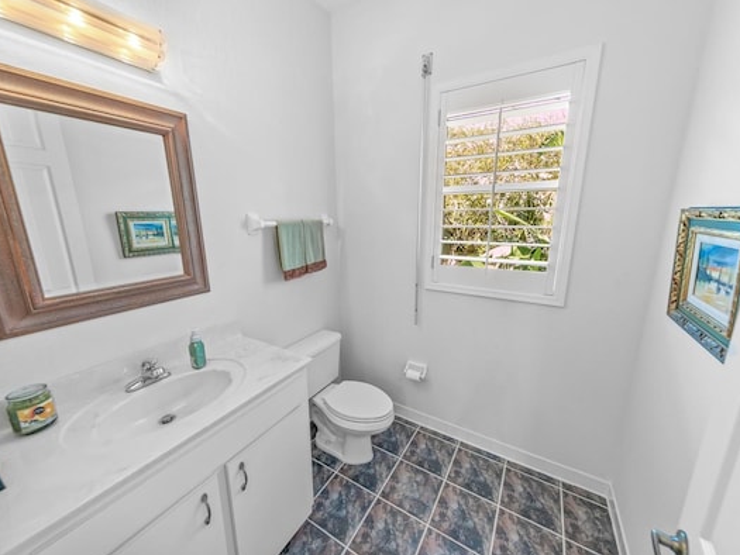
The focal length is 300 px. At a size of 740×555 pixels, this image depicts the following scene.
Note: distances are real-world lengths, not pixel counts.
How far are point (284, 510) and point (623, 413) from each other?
1.62 m

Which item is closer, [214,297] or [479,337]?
[214,297]

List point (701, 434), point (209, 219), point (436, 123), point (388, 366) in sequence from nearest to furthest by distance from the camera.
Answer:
point (701, 434), point (209, 219), point (436, 123), point (388, 366)

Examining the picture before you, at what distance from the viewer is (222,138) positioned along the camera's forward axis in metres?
1.38

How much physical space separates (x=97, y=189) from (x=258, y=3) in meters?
1.17

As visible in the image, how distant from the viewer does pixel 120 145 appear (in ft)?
3.56

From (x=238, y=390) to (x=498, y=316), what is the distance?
4.36 feet

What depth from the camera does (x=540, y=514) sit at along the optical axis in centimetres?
146

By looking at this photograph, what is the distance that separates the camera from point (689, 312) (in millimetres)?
914

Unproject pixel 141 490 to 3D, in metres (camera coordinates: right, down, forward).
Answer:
(-0.59, 0.55, 0.78)

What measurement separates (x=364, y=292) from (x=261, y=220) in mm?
843

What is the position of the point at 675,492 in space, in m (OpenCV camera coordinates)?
(0.93, 0.65, 0.90)

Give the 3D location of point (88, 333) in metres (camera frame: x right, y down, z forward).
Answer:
(-0.97, 0.19, 1.04)

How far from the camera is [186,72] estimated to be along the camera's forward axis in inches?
48.2

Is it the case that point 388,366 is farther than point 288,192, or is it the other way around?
point 388,366

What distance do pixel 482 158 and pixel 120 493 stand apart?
1837 mm

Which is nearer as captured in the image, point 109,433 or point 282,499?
point 109,433

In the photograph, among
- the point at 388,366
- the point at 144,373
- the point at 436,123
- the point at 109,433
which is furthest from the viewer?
the point at 388,366

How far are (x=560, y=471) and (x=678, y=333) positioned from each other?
1090mm

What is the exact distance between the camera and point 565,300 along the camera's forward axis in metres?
1.47

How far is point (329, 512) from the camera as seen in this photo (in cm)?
148

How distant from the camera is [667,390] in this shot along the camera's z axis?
1.03m

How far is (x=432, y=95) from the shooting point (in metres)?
1.62
